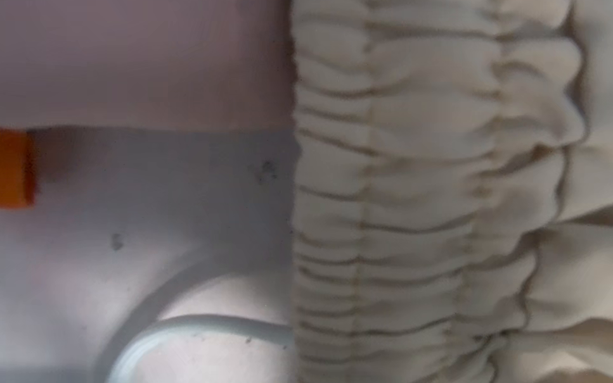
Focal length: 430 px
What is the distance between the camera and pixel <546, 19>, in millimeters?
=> 66
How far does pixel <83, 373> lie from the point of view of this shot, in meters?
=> 0.106
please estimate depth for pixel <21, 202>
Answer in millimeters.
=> 88
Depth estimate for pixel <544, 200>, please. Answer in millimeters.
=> 67
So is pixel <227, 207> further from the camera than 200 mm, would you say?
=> No.
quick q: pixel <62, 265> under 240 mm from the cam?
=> Yes.
